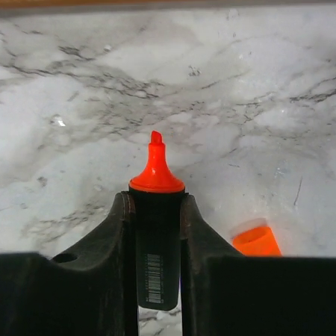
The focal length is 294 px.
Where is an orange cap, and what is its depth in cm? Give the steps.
Position in the image: (257, 239)
Edges: (232, 240), (276, 240)
Apparent span = 276 − 232 = 44 px
Physical span ≈ 2.9 cm
Distance from the camera = focal length × physical span ÷ apparent span = 294 × 2.9 ÷ 44 = 19.4 cm
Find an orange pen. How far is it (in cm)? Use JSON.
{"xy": [155, 172], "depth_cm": 13.7}
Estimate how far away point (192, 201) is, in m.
0.13
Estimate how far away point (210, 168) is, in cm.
19.6
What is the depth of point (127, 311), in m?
0.08
